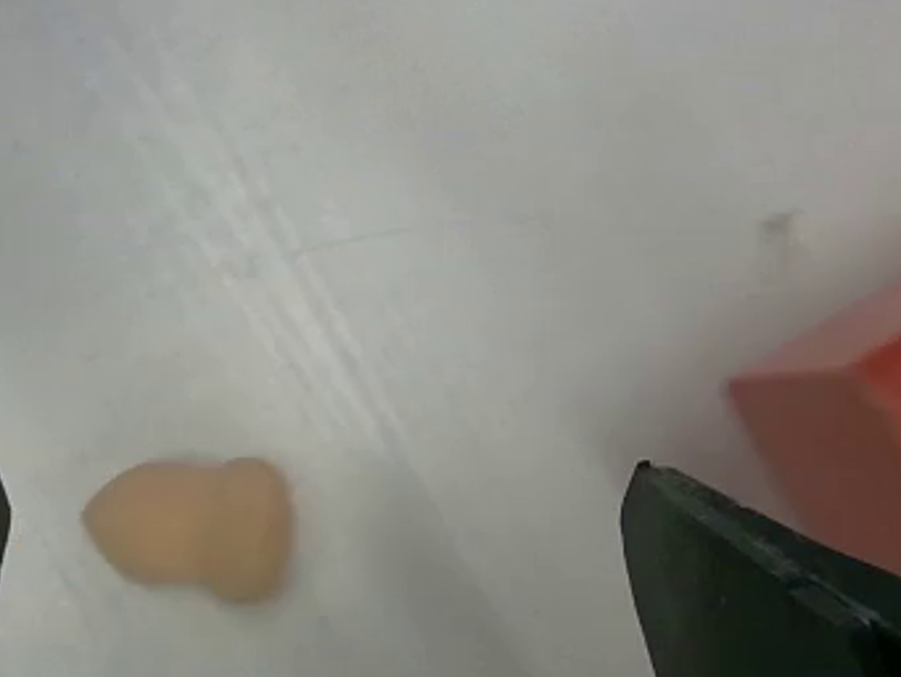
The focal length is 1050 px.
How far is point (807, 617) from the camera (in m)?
0.09
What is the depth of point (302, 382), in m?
0.30
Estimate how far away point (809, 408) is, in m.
0.20
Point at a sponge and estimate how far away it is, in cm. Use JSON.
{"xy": [191, 524], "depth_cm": 26.7}
